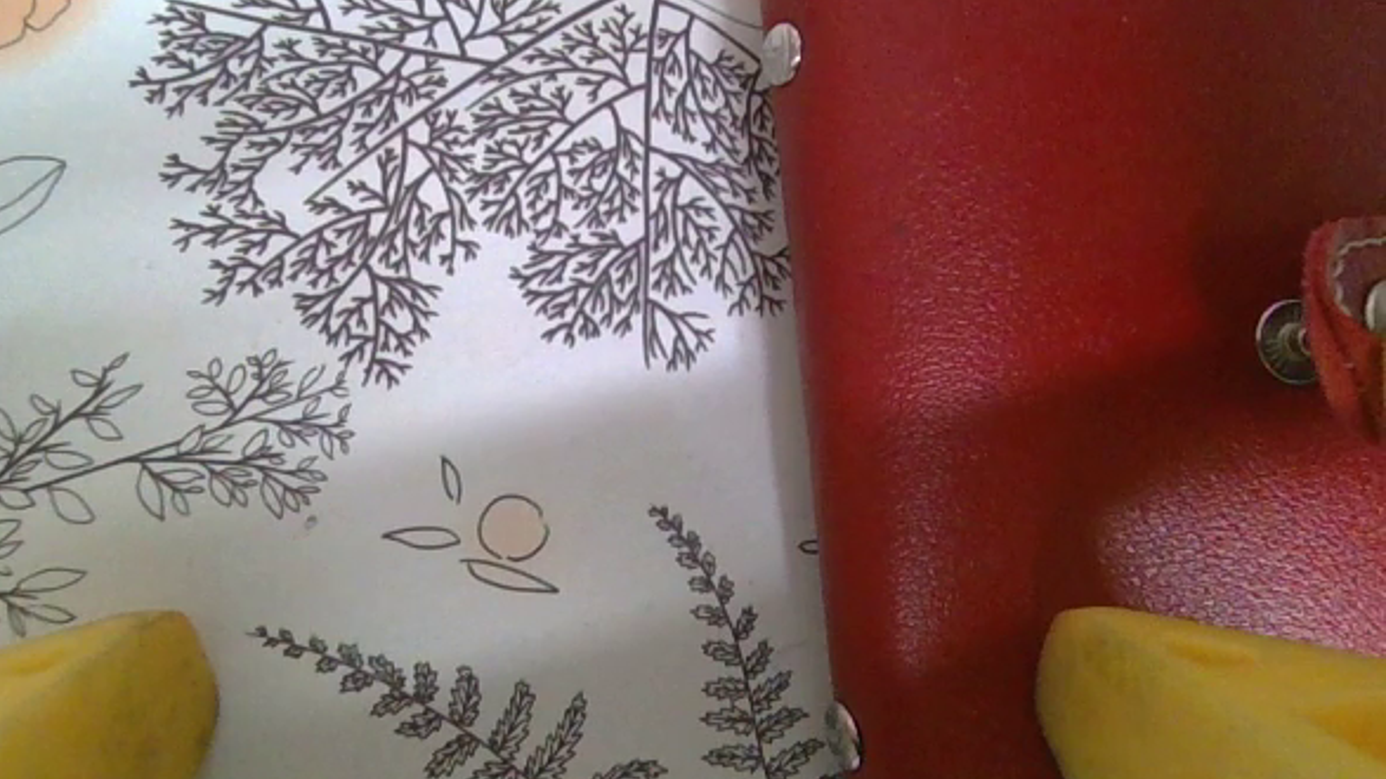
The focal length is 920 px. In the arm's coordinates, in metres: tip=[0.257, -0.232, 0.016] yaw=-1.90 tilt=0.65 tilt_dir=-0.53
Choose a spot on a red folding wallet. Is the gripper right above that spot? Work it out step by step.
Red folding wallet: at (1080, 107)
Going straight down, the gripper lands at: (647, 642)
Error right in the picture ≈ 0.044 m
Error up in the picture ≈ 0.055 m
Picture right, in the arm's axes = (cos(yaw), sin(yaw)) = (cos(-1.90), sin(-1.90)) = (-0.323, -0.946)
Picture up, in the arm's axes = (-sin(yaw), cos(yaw)) = (0.946, -0.323)
Move = error right × picture right + error up × picture up = 0.044 × (-0.323, -0.946) + 0.055 × (0.946, -0.323) = (0.038, -0.059) m
New position = tip + move = (0.257, -0.232) + (0.038, -0.059) = (0.295, -0.291) m
Distance to move = √(0.038² + (-0.059)²) = 0.070 m
Lined up (within 0.02 m)? 0.070 ≥ 0.02, so no
